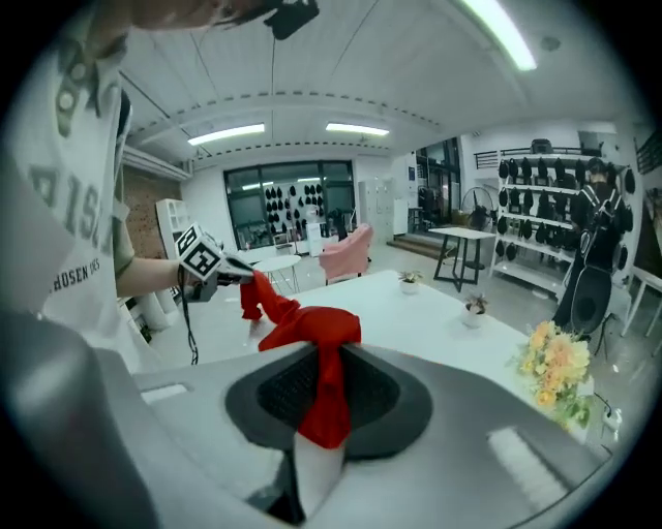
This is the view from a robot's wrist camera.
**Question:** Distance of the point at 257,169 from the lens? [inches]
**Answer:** 140in

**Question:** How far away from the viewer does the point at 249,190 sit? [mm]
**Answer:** 3650mm

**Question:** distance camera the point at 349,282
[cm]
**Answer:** 64cm

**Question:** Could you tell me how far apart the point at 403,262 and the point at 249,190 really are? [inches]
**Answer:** 164in

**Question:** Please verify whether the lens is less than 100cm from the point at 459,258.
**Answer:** nope

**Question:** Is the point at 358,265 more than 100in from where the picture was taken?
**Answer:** nope

